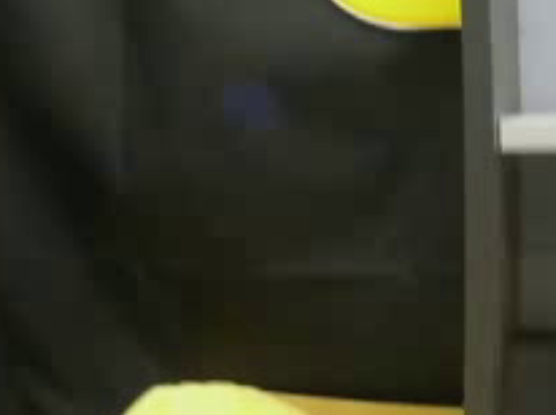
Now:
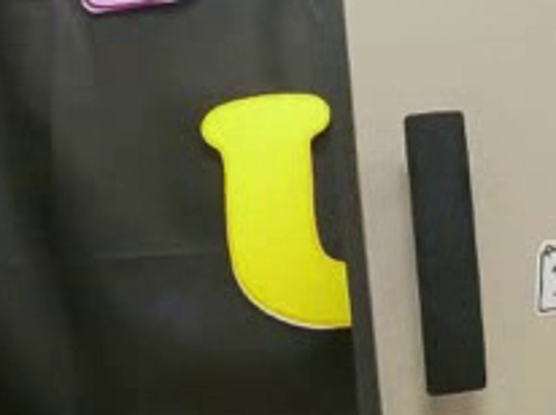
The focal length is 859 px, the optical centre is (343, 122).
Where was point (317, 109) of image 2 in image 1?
out of view
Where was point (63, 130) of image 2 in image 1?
out of view
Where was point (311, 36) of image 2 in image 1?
out of view
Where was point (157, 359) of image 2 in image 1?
[217, 65]
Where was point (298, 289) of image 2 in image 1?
out of view
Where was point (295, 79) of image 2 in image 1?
out of view
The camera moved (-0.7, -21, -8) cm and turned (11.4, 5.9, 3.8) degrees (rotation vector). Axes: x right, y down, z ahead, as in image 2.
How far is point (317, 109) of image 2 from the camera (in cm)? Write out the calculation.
Same point in image 1: out of view, so can't triangulate
Estimated depth ~ 106.4 cm
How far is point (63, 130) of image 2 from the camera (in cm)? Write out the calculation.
Same point in image 1: out of view, so can't triangulate
Estimated depth ~ 114.1 cm
